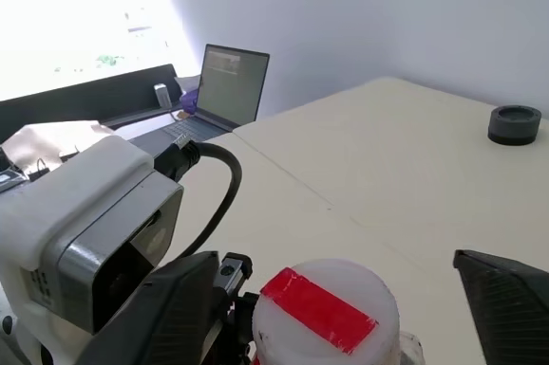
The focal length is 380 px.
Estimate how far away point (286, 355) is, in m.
0.095
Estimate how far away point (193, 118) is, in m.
1.068
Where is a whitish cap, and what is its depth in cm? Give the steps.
Location: (325, 337)
Endpoints: (256, 344), (399, 338)
Apparent size = √((399 - 256)² + (344 - 338)²) = 143 px
Real size ≈ 3.8 cm
Distance = focal length · real size / apparent size = 380 · 3.8 / 143 = 10.1 cm
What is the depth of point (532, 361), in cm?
7.0
